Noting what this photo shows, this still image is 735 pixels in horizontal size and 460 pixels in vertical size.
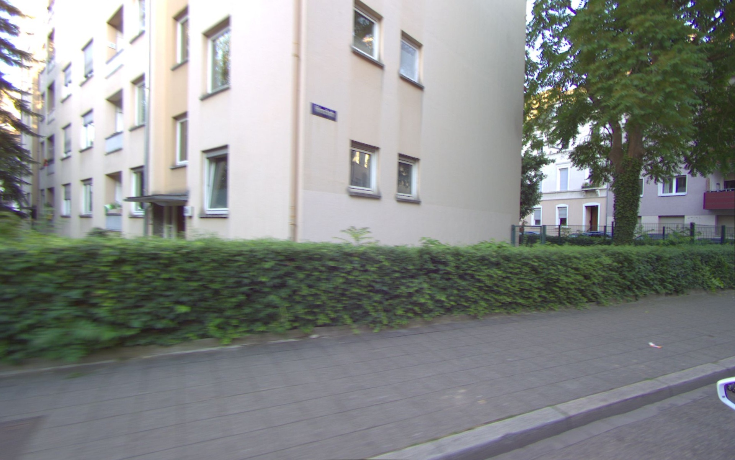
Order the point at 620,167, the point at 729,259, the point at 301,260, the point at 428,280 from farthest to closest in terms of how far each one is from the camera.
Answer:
the point at 620,167 → the point at 729,259 → the point at 428,280 → the point at 301,260

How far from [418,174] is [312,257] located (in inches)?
216

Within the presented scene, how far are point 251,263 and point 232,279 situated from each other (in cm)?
28

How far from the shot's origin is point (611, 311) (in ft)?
21.0

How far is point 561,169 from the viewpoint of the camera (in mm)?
35310

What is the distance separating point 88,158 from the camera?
15.8 meters

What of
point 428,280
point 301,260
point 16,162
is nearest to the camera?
point 301,260

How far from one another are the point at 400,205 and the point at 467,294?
3.45 m

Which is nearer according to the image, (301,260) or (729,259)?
(301,260)

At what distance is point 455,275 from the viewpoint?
596 cm

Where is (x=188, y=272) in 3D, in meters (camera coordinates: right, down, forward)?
(-2.01, 0.42, 4.17)

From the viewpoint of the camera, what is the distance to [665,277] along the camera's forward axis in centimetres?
875

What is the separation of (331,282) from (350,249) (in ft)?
1.58

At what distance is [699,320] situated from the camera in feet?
19.9

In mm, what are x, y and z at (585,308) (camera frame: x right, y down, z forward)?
(3795, 1280, 6653)

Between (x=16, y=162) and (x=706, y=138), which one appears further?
(x=16, y=162)

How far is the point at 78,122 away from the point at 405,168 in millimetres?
16142

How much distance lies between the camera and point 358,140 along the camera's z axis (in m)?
8.05

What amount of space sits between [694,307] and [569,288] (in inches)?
86.9

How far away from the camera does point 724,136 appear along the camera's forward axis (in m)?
12.4

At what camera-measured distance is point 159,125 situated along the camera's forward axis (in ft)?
37.6

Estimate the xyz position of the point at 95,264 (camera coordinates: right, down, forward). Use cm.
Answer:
(-275, 30, 376)

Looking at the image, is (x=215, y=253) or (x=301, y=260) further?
(x=301, y=260)
